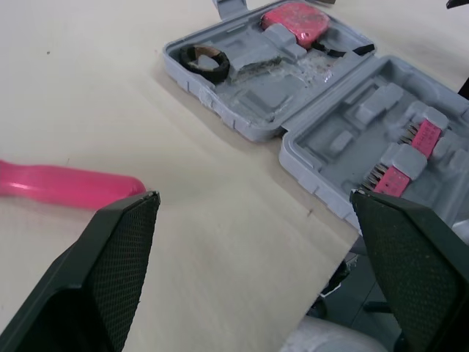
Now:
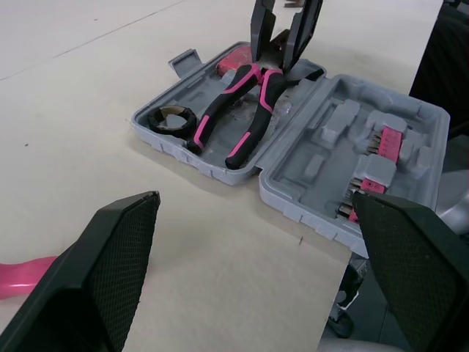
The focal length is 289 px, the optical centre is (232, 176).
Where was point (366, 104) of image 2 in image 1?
[410, 93]
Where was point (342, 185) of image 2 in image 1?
[365, 167]
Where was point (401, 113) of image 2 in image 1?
[444, 110]
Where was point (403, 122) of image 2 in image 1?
[445, 119]
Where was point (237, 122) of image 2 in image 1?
[271, 79]
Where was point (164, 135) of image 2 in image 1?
[193, 73]
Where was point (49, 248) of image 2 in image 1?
[54, 160]
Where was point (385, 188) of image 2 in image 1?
[410, 181]
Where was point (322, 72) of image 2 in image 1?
[372, 48]
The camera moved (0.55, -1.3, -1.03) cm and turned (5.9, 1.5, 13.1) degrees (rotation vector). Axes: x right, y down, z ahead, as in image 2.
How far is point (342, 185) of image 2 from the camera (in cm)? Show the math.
Match in image 1: (365, 167)
Lens distortion: small
Without the rotation = (365, 167) rotated by (-5.9, -1.5, -13.1) degrees = (354, 168)
Shift in y = 168 − 185 = -17 px
Pixels from centre = 168 − 176 = -8 px
Depth = (focal length × move down − pixels from centre × move ahead) / shift = (289 × (-1.3) − (-8) × (-1.03)) / (-17) = (-375.7 − 8.24) / (-17) = -383.94 / (-17) = 22.6 cm
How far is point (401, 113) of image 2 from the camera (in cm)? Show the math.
Match in image 1: (444, 110)
Lens distortion: too large to triangulate
Depth ≈ 29.6 cm
